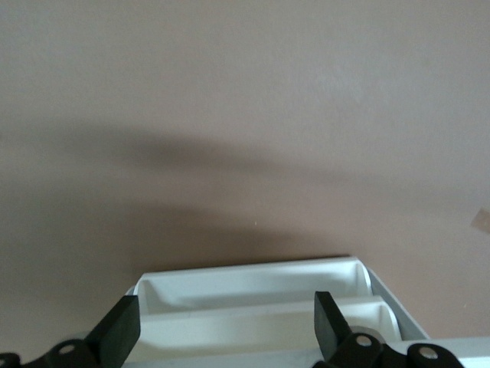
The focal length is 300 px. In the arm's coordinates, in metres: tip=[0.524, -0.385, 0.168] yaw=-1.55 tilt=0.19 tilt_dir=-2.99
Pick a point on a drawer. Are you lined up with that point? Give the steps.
Drawer: at (253, 282)
Going straight down, the gripper lands at: (233, 200)
Offset right in the image ~ 0.020 m
Offset up in the image ~ -0.092 m
Image right, in the arm's axes = (cos(yaw), sin(yaw)) = (cos(-1.55), sin(-1.55)) = (0.021, -1.000)
Image up, in the arm's axes = (-sin(yaw), cos(yaw)) = (1.000, 0.021)
Move = offset right * image right + offset up * image up = 0.020 * (0.021, -1.000) + (-0.092) * (1.000, 0.021) = (-0.092, -0.022) m
New position = tip + move = (0.524, -0.385) + (-0.092, -0.022) = (0.432, -0.407) m
Length of the move = sqrt((-0.092)**2 + (-0.022)**2) = 0.095 m
Lined up (within 0.02 m)? 0.095 >= 0.02, so no
